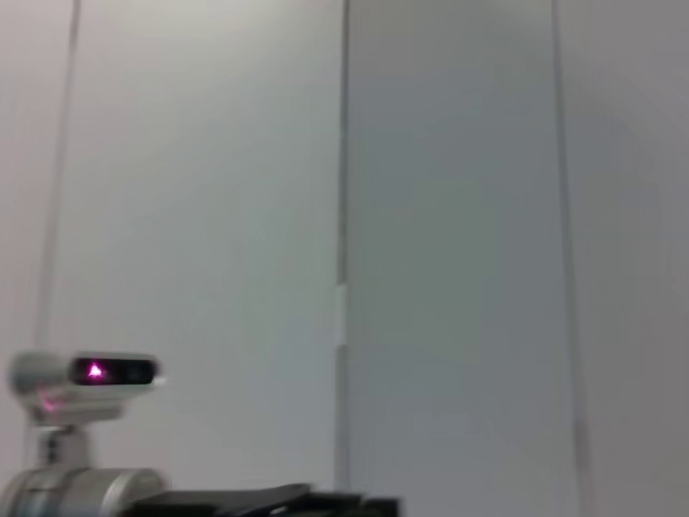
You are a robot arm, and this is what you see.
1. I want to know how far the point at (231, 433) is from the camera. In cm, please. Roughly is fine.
89 cm
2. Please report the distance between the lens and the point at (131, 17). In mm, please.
886 mm
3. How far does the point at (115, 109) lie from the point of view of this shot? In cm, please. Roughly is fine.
85 cm
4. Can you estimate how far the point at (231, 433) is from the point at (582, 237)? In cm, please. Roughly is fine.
52 cm
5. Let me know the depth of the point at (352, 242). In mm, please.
1003 mm
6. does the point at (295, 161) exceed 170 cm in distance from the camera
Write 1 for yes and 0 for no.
0
